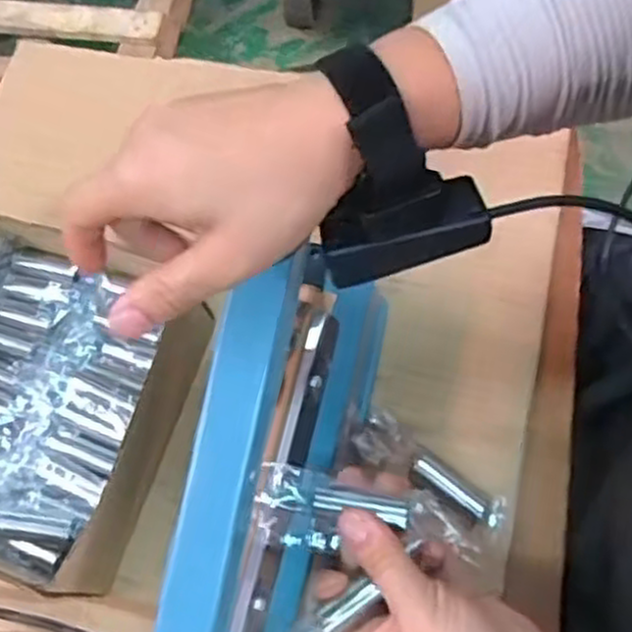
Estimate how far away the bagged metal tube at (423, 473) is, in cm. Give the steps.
Edge pixels: (354, 423), (492, 529)
Actual size: about 10.7 cm
Size in pixels = sqrt((492 - 354)^2 + (529 - 423)^2) = 174 px
Focal length: about 750 px
Distance from the camera = focal length * actual size / size in pixels = 750 * 10.7 / 174 = 46.1 cm
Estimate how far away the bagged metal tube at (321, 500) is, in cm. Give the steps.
Edge pixels: (254, 498), (413, 529)
Actual size: about 8.4 cm
Size in pixels = sqrt((413 - 254)^2 + (529 - 498)^2) = 162 px
Distance from the camera = focal length * actual size / size in pixels = 750 * 8.4 / 162 = 38.9 cm
